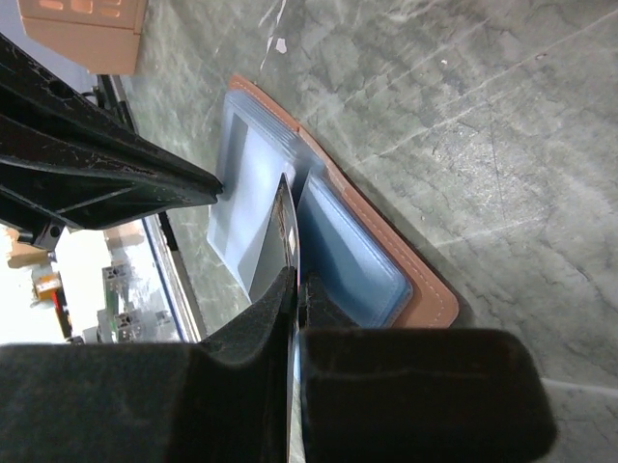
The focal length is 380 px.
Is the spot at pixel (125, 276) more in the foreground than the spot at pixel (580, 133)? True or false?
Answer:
False
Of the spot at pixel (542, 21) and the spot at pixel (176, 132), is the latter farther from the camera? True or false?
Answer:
True
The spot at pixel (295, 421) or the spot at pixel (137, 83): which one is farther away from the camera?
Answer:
spot at pixel (137, 83)
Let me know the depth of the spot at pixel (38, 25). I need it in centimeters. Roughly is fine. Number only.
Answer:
30
